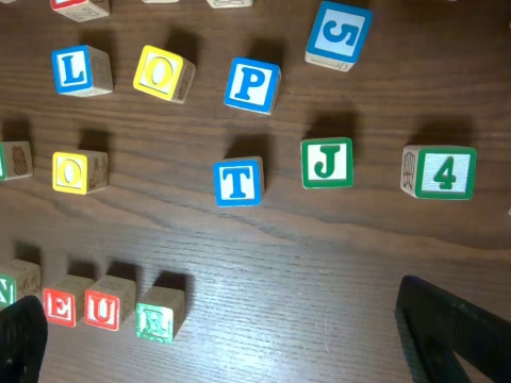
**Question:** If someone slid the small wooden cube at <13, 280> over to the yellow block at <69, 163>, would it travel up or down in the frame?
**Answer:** up

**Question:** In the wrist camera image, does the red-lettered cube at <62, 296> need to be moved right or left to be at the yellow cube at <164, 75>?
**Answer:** right

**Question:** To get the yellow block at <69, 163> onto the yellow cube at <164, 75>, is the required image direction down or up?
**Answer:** up

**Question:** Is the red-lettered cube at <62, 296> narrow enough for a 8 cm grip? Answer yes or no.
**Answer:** yes

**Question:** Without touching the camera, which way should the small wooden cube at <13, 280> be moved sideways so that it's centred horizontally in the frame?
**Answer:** right

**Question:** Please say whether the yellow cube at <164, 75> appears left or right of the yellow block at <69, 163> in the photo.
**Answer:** right

